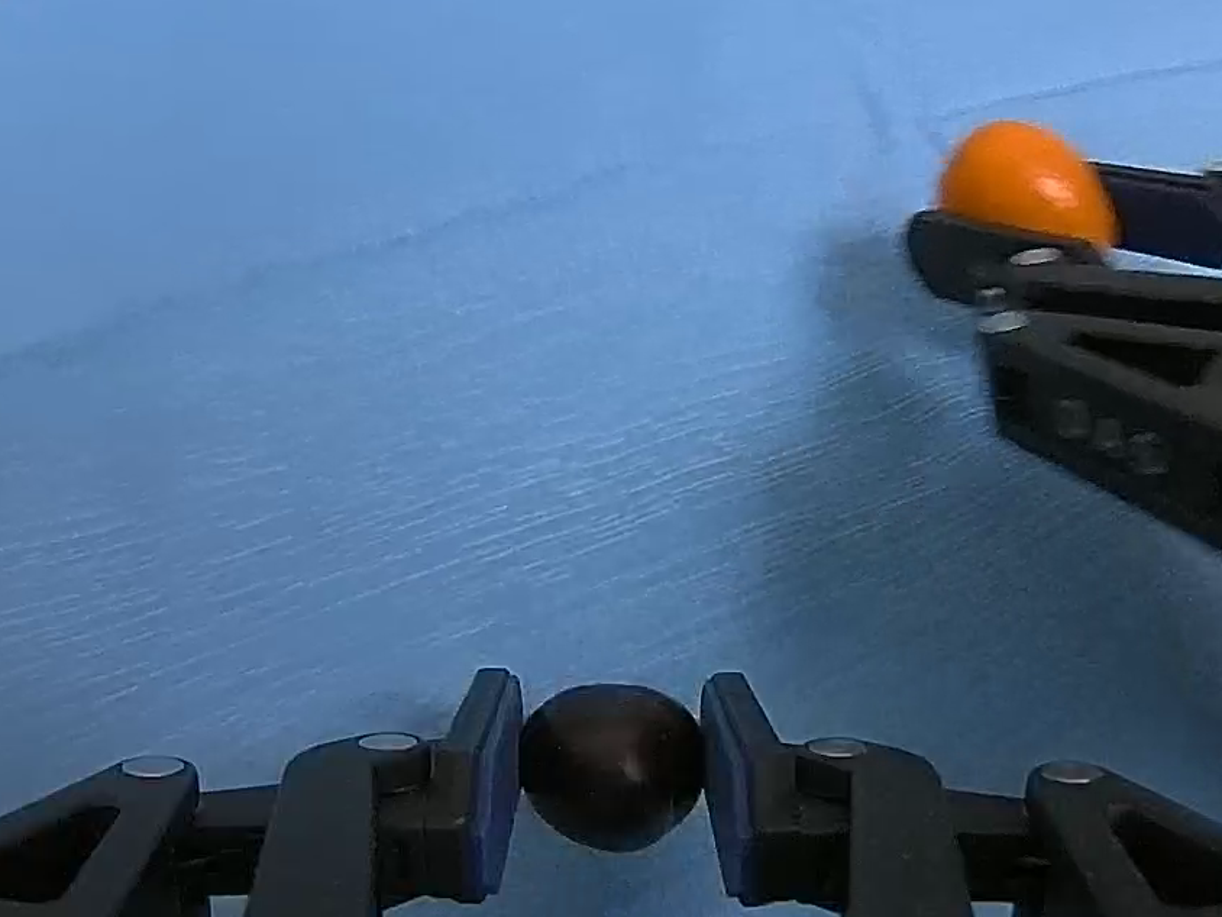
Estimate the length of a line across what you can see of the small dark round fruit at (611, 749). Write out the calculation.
Physical size ≈ 2.3 cm
Endpoints: (611, 684), (611, 852)
Size in the image = 852 - 684 = 168 px
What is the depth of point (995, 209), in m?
0.207
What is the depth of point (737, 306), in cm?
23.4
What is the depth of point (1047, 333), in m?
0.144
